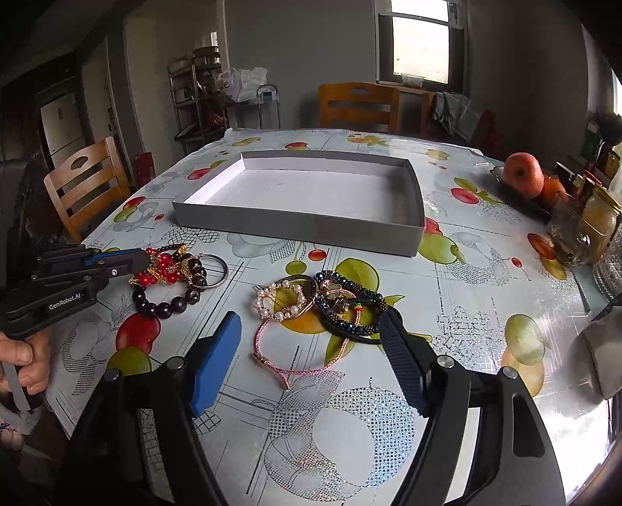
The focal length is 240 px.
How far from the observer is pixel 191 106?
2.019 meters

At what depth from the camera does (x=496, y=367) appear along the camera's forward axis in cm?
12.8

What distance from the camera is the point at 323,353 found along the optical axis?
0.519 feet

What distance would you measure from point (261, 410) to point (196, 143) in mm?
2826

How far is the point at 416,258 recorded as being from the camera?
225mm

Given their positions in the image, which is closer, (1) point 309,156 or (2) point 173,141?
(1) point 309,156

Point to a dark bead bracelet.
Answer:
(171, 304)

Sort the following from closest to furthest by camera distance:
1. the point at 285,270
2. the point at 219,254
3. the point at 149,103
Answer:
the point at 285,270, the point at 219,254, the point at 149,103

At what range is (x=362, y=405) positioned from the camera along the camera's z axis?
12.7 centimetres

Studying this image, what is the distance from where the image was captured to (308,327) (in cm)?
17.5

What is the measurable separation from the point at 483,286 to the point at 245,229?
261 mm

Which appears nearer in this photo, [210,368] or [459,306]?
[210,368]

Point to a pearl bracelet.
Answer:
(280, 300)

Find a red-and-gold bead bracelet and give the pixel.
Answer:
[163,269]

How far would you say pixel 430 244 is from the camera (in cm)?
24.0

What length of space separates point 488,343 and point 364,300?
4.58 inches

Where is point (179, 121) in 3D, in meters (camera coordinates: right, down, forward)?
(-1.438, -1.501, 2.102)

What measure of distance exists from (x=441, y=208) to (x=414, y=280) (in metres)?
0.158

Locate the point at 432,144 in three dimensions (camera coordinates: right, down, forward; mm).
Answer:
(337, -299, 538)

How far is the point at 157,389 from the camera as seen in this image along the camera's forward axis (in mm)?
56

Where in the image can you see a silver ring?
[214, 271]

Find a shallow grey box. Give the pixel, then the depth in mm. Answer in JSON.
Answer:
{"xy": [296, 226], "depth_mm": 238}

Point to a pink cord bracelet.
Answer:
(296,346)
